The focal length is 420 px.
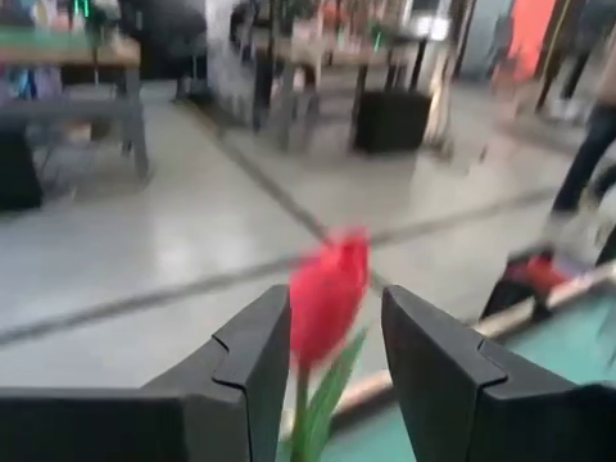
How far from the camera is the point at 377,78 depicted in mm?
4255

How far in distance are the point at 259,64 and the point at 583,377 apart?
3.72m

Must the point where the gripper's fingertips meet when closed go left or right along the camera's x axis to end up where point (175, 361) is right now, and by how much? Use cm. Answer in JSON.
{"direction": "left", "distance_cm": 52.1}

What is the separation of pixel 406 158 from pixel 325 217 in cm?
148.0

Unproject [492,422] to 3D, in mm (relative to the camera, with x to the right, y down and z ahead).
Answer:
(26, 27, 58)

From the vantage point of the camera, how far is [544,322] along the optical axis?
0.62 m

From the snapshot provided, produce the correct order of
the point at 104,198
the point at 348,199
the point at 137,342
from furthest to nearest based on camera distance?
the point at 348,199, the point at 104,198, the point at 137,342

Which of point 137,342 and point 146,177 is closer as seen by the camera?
point 137,342

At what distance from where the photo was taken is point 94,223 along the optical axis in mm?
2394

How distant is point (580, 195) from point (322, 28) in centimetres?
252.1

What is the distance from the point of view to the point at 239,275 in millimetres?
2096

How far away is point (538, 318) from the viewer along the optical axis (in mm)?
615

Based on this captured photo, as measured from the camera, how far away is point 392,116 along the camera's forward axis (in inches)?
142.52

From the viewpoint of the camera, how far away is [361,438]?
1.428 feet

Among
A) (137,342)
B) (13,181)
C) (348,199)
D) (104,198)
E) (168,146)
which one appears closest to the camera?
(137,342)

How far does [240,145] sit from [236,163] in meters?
0.44

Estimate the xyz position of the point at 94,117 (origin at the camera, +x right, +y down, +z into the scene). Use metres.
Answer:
(-1.373, -0.729, 2.641)

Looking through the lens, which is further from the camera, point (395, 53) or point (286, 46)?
point (395, 53)

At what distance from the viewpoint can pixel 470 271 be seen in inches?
92.38

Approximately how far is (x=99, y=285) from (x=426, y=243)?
1.84m

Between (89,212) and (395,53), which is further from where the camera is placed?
(395,53)

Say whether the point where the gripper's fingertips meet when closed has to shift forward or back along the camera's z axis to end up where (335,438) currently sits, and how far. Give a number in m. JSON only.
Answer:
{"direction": "forward", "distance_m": 0.322}

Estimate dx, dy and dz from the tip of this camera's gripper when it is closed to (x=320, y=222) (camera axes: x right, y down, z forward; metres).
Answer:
(0.067, -0.073, 2.545)

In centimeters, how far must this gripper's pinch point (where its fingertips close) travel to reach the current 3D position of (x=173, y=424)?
7.9

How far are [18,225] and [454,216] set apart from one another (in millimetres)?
2738

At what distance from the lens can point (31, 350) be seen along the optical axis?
5.123ft

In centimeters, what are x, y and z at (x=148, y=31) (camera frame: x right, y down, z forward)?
(-181.7, -226.8, 468.4)
